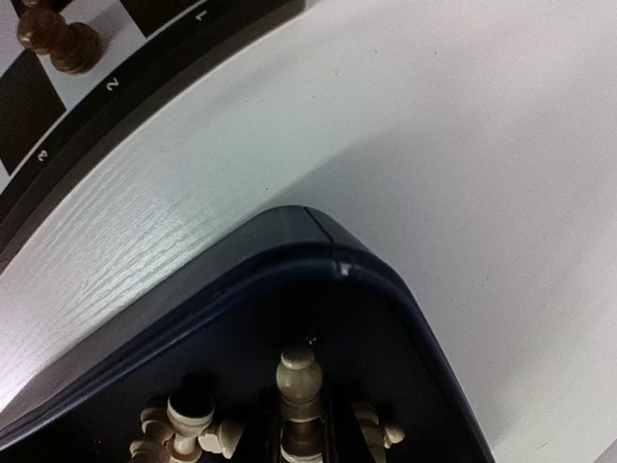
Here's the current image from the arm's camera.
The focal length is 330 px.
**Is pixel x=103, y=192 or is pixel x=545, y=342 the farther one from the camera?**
pixel x=545, y=342

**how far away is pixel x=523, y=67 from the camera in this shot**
around 10.2 cm

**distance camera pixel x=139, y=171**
around 9.7 cm

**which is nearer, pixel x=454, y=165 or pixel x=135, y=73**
pixel x=135, y=73

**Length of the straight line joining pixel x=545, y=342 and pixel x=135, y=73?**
around 20.6 cm

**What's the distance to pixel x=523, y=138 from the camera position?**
around 10.8 cm

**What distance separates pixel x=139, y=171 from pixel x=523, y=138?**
around 14.2 cm

